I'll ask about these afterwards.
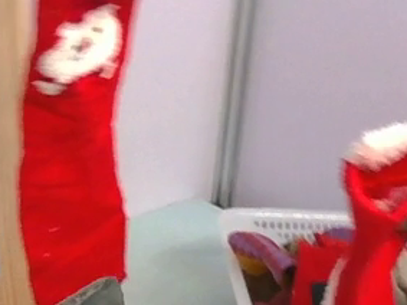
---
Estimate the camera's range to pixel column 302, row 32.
Roughly 953 mm
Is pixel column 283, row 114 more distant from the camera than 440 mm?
Yep
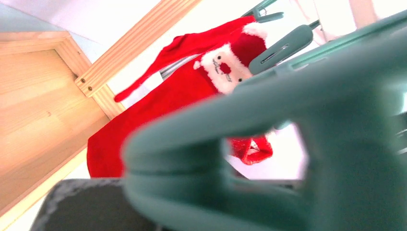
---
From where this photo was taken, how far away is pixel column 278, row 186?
Roughly 33 mm
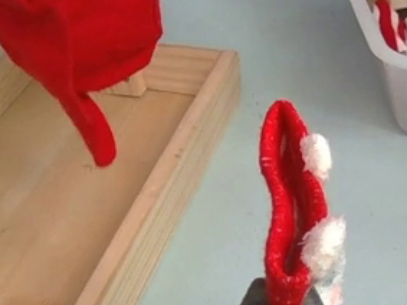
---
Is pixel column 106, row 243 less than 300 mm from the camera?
Nope
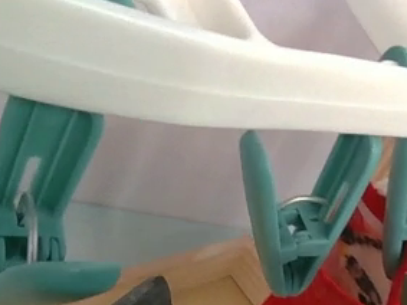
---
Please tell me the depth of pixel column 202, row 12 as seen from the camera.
Roughly 108 mm
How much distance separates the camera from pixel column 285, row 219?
Roughly 144 mm
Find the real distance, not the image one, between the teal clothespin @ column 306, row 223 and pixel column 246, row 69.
Roughly 56 mm
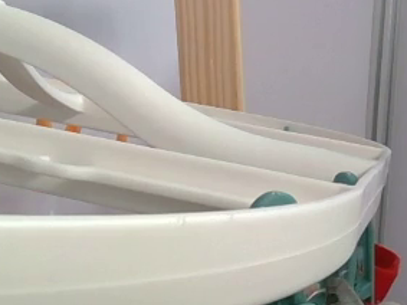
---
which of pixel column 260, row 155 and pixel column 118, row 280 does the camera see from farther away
Pixel column 260, row 155
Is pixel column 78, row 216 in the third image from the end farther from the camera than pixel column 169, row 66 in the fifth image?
Nope
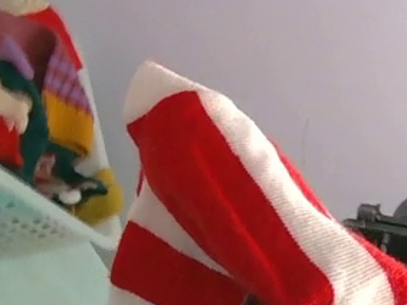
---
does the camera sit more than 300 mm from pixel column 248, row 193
Nope
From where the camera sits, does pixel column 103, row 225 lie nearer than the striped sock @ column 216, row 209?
Nope
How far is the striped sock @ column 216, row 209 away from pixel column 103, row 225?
Roughly 493 mm
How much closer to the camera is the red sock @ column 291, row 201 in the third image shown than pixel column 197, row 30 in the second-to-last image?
333 mm
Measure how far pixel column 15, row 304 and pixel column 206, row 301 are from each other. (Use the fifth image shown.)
Roughly 29 mm
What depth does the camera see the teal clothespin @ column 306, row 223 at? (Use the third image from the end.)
Roughly 146 mm
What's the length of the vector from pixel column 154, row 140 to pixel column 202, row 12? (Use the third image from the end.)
Roughly 537 mm
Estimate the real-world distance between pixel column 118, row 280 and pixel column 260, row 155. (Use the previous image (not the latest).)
Roughly 146 mm
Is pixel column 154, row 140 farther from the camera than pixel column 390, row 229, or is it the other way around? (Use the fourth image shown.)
Pixel column 154, row 140
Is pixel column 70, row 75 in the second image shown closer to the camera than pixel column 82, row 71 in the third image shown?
Nope
